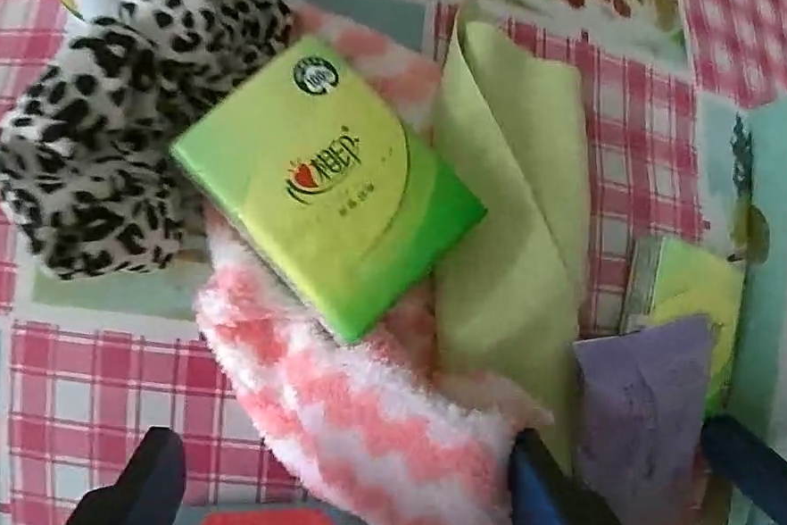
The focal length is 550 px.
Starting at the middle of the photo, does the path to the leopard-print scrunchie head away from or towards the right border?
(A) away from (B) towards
(A) away from
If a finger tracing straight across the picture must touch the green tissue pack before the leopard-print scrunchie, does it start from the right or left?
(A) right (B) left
(A) right
